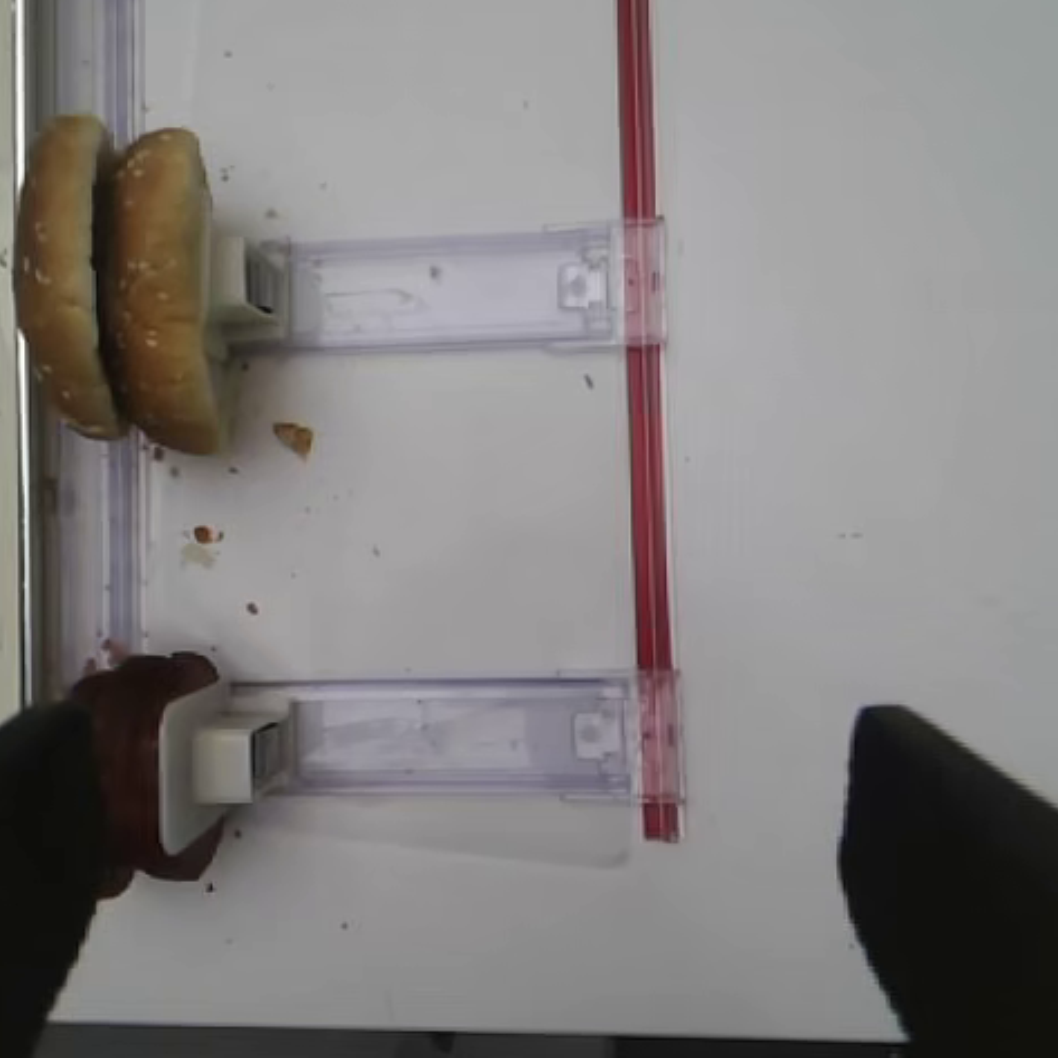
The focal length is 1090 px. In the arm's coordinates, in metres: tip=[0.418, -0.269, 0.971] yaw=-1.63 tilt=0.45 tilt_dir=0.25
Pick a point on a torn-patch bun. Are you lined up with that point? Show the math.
Torn-patch bun: at (72, 157)
Going straight down, the gripper lands at: (568, 628)
Offset right in the picture ≈ -0.113 m
Offset up in the picture ≈ 0.117 m
Picture right, in the arm's axes = (cos(yaw), sin(yaw)) = (cos(-1.63), sin(-1.63)) = (-0.059, -0.998)
Picture up, in the arm's axes = (-sin(yaw), cos(yaw)) = (0.998, -0.059)
Move = offset right × picture right + offset up × picture up = -0.113 × (-0.059, -0.998) + 0.117 × (0.998, -0.059) = (0.123, 0.106) m
Goal = tip + move = (0.418, -0.269) + (0.123, 0.106) = (0.541, -0.163) m
Distance to move = √(0.123² + 0.106²) = 0.162 m
Lined up (within 0.02 m)? 0.162 ≥ 0.02, so no
